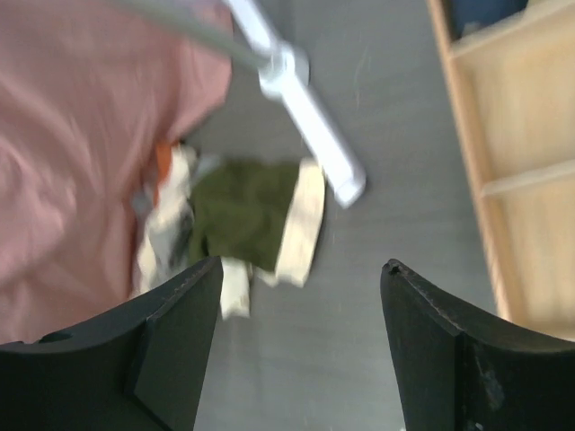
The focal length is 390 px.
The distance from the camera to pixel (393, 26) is 38.1 centimeters.
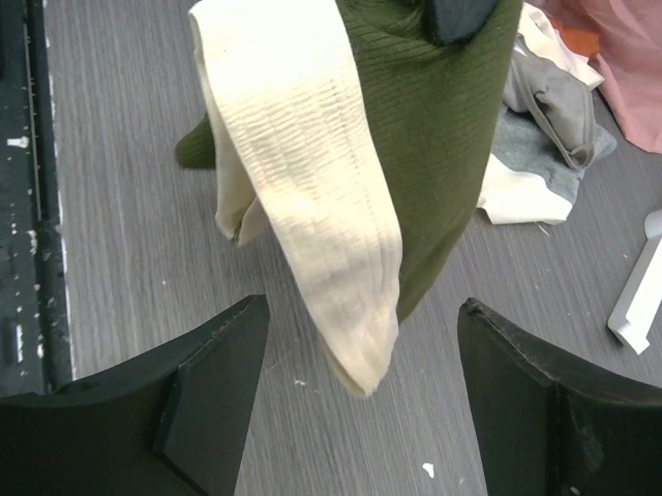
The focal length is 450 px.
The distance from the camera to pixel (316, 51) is 11.0 centimeters.
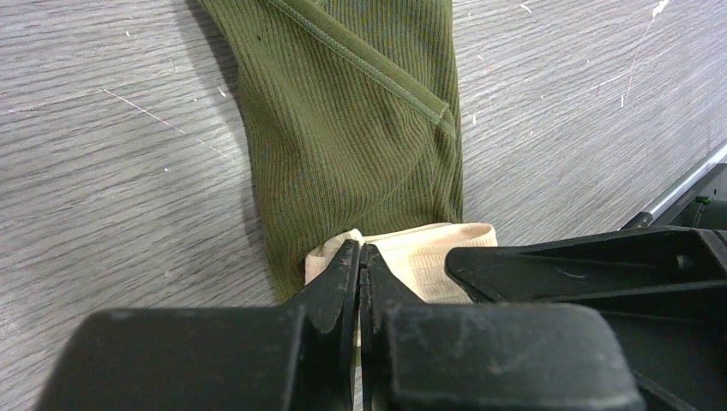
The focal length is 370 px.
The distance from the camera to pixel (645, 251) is 12.3 centimeters.
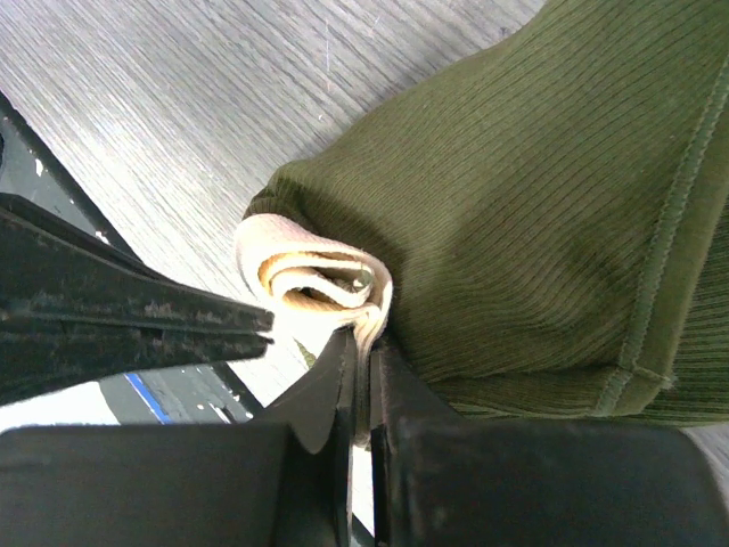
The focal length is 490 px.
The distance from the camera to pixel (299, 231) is 13.0 centimeters.
